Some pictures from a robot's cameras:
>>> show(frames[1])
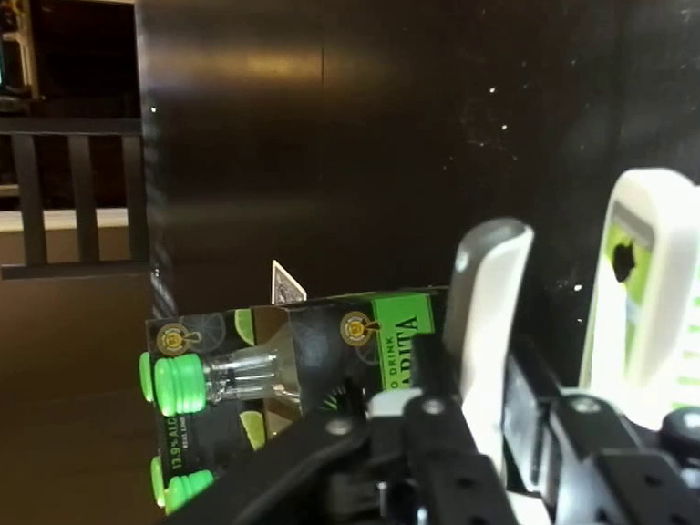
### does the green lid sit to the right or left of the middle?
left

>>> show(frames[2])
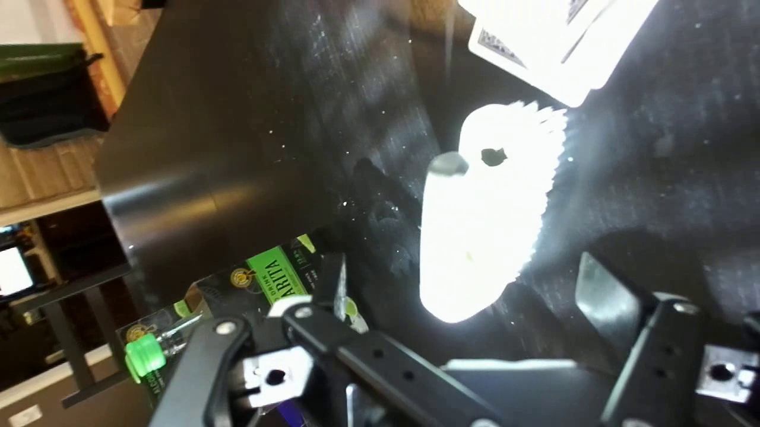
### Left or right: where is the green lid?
left

